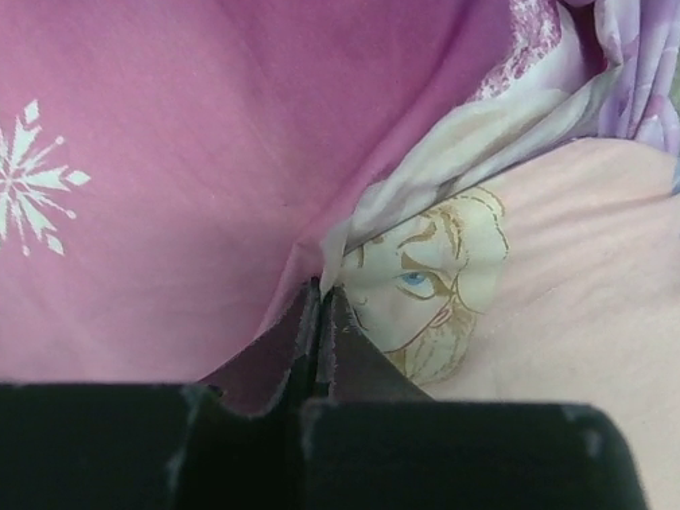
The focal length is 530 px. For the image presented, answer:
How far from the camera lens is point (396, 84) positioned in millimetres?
171

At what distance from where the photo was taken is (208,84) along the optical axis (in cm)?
17.0

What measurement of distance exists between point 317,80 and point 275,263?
0.203 ft

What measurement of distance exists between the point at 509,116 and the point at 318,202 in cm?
6.5

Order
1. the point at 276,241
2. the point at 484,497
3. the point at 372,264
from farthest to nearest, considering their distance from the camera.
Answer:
the point at 276,241 > the point at 372,264 > the point at 484,497

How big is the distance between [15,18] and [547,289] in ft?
0.616

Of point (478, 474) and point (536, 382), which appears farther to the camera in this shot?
point (536, 382)

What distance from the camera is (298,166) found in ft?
0.566

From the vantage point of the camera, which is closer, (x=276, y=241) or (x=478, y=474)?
(x=478, y=474)

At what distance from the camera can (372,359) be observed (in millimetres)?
93

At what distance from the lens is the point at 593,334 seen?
0.516ft

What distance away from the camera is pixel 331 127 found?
0.172 meters

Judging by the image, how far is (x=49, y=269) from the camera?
0.174 metres

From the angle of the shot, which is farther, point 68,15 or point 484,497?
point 68,15

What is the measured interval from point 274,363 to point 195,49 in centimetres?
12.2

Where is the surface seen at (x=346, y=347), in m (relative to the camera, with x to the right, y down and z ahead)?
(0.001, 0.017, 0.097)

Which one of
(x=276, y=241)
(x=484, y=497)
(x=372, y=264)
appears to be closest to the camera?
(x=484, y=497)

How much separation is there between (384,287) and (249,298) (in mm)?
49

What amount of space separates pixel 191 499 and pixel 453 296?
0.410ft

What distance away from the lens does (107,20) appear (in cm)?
16.7

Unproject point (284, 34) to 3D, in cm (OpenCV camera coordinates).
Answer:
(-1.8, -7.3, 17.1)

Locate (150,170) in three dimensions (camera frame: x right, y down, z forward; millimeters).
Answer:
(-62, -28, 170)

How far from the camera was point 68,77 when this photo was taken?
0.168m
